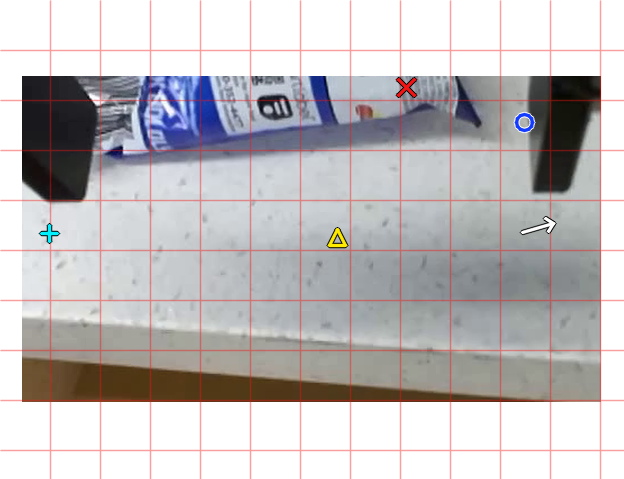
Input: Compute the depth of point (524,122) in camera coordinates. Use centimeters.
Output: 27.0 centimeters from the camera.
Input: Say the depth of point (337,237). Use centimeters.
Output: It's roughly 26.1 centimeters from the lens.
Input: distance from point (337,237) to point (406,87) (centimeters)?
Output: That's roughly 5.6 centimeters.
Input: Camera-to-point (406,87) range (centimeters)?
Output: Roughly 27.3 centimeters.
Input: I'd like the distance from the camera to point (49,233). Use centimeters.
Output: The camera is 28.2 centimeters from point (49,233).
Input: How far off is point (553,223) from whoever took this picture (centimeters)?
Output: Around 24.9 centimeters.
